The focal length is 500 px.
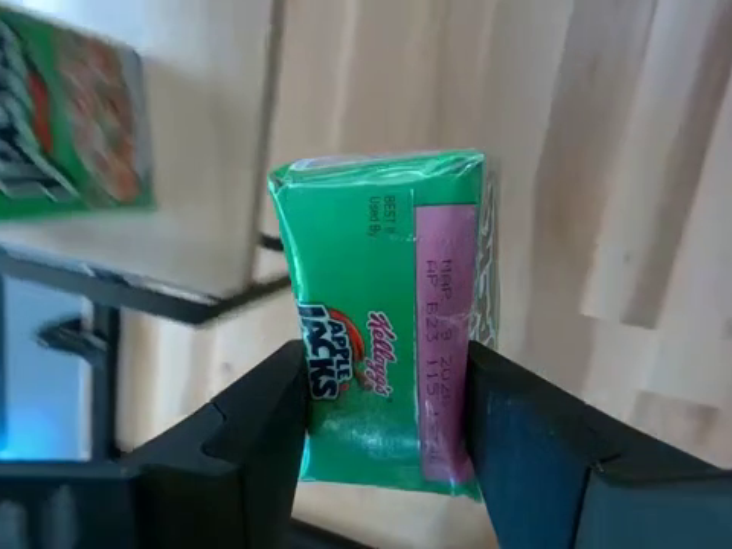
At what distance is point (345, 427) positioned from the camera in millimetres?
99

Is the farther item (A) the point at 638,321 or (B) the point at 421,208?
(A) the point at 638,321

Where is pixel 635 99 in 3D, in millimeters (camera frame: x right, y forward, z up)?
(158, 296, 103)

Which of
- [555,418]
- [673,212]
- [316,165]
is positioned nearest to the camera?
[555,418]

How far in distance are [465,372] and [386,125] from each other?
273 millimetres

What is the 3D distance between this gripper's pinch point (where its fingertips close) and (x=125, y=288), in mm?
141

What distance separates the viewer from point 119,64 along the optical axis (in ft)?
0.681

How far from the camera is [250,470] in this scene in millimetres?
59

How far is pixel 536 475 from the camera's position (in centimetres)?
7.1

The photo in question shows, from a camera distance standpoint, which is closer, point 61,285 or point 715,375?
point 61,285

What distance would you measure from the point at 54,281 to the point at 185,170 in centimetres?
7.6

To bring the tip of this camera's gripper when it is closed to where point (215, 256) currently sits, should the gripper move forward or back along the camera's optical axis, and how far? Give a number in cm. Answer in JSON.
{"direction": "forward", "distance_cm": 11.6}

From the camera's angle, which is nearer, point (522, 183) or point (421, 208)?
point (421, 208)

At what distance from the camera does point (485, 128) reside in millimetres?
323

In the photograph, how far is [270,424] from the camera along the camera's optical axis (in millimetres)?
69

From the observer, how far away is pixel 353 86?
1.127 ft

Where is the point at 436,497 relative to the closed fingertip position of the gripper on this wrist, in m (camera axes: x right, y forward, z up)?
(0.048, 0.264, -0.149)

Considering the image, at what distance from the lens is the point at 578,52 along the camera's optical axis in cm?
30.1

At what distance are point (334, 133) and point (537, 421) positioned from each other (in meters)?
0.311

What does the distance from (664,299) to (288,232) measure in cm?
29.3

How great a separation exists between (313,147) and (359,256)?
0.934 feet

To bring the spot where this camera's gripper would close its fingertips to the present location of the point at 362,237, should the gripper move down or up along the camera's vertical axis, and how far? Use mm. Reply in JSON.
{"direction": "up", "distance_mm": 27}

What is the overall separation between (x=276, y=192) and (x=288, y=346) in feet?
0.101

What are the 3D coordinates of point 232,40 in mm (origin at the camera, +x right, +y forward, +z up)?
(-56, 206, 99)

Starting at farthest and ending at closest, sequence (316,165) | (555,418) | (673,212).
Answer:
(673,212), (316,165), (555,418)

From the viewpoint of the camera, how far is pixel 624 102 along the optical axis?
29.8cm

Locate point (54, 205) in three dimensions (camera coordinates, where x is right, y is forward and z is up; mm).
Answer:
(-116, 178, 26)
